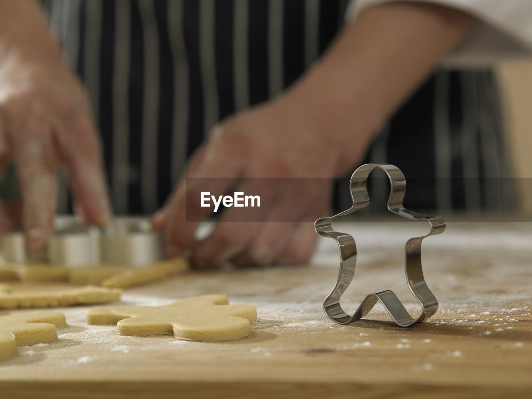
please estimate depth for the metal gingerbread man cookie cutter
[1] 7 inches
[2] 3 inches
[3] 35 inches
[4] 16 inches
[4] 16 inches
Which sits in front relative to the camera, the point at column 262, row 167 or the point at column 402, row 321?
[1] the point at column 262, row 167
[2] the point at column 402, row 321
[2] the point at column 402, row 321
Could you tell me how far apart the metal gingerbread man cookie cutter @ column 410, row 253 and the point at column 52, row 280 really are?
[1] 11 inches
[2] 21 inches
[1] 11 inches
Please compute the straight-line distance between the point at column 262, row 167 and the point at column 402, row 321.
[1] 4 inches
[2] 9 inches
[3] 2 inches
[4] 18 inches
[2] 9 inches
